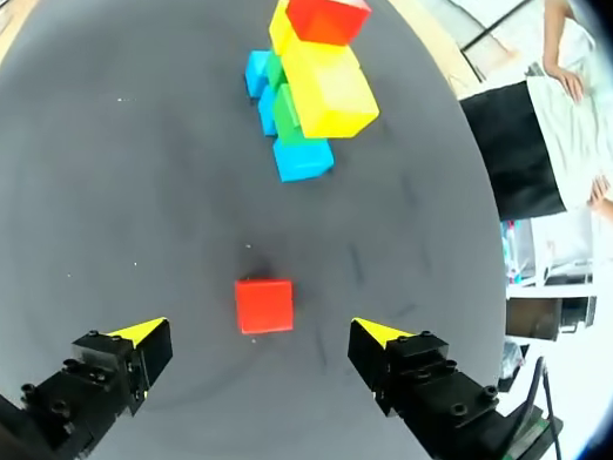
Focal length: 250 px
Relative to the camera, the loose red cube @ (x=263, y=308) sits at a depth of 134 millimeters.
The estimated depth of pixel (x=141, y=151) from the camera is 144 millimeters.
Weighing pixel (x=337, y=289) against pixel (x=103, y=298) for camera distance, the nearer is pixel (x=103, y=298).
